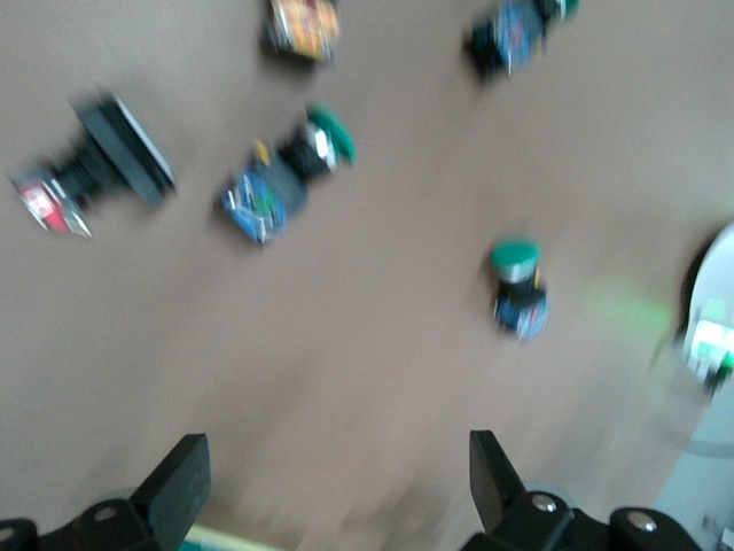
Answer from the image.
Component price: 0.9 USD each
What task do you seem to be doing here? Possibly picking up small components
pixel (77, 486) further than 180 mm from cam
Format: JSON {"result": true}
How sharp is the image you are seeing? Blurry, with visible motion blur
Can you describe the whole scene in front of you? Several small components lie scattered on a plain brownish-grey surface, including some with green round caps and blue-looking bases, and a black one with a flat rectangular top. A white rounded object with a green glow is partly visible at the right edge. My two black gripper fingers show at the bottom.
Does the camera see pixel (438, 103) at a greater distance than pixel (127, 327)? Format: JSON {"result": true}
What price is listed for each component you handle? The listed price is 0.9 USD each.
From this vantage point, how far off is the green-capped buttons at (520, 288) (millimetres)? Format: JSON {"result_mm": 353}
